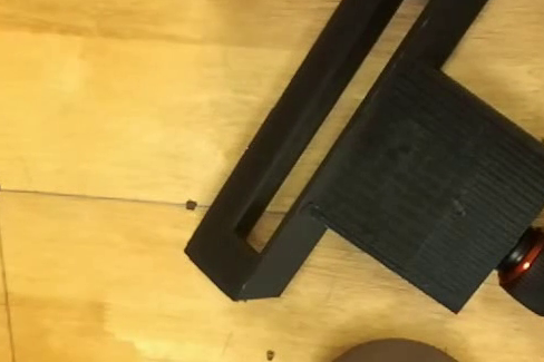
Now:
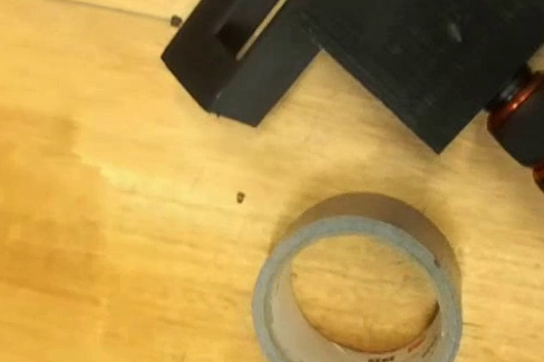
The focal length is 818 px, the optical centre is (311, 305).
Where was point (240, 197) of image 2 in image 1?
[269, 355]
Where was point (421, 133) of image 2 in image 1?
[439, 297]
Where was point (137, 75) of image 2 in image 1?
[159, 255]
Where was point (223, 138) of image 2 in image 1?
[248, 304]
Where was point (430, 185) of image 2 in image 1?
[449, 326]
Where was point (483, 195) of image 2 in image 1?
[501, 330]
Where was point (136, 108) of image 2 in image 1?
[162, 286]
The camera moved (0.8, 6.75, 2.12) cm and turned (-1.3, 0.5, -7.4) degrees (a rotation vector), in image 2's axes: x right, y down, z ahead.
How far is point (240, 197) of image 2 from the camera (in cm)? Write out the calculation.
In image 1: (269, 355)
Lens distortion: small
Corrected for the turn = (269, 355) rotated by (1.3, -0.5, 7.4) degrees = (257, 330)
Parallax in y = 330 - 197 = 133 px
Pixels from centre = 330 - 305 = 25 px
Depth = (focal length * move down - pixels from centre * move ahead) / parallax = (818 * 6.75 - 25 * 2.12) / 133 = (5521.5 - 53) / 133 = 5468.5 / 133 = 41.1 cm
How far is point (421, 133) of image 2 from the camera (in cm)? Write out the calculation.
In image 1: (439, 297)
Lens distortion: small
Corrected for the turn = (439, 297) rotated by (1.3, -0.5, 7.4) degrees = (433, 295)
Parallax in y = 295 - 133 = 162 px
Pixels from centre = 295 - 305 = -10 px
Depth = (focal length * move down - pixels from centre * move ahead) / parallax = (818 * 6.75 - (-10) * 2.12) / 162 = (5521.5 - (-21.2)) / 162 = 5542.7 / 162 = 34.2 cm
